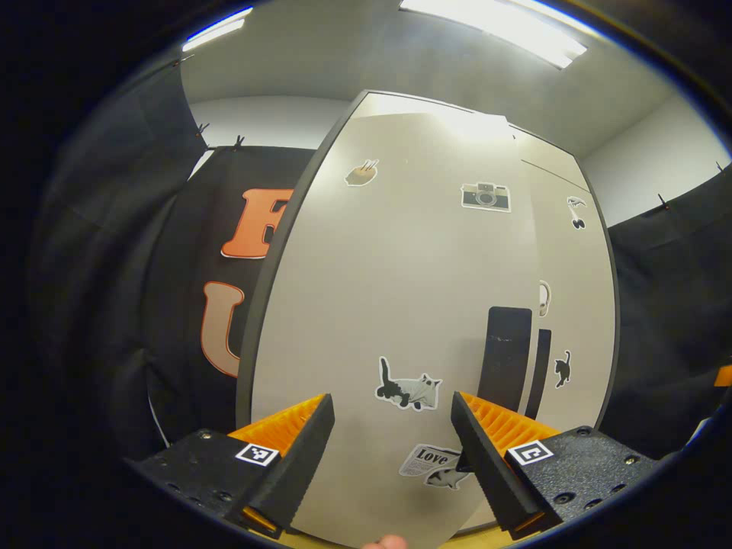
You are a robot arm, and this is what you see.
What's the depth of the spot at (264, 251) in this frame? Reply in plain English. The camera sees the spot at (264, 251) at a depth of 69.7 cm.
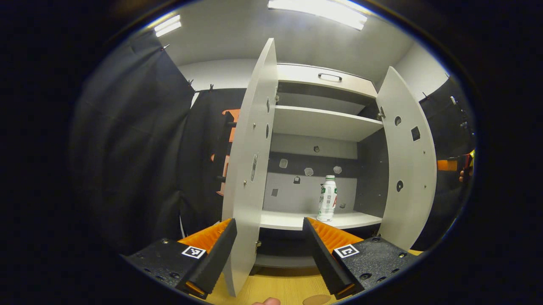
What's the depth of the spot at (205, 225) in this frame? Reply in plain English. The camera sees the spot at (205, 225) at a depth of 78.0 cm.
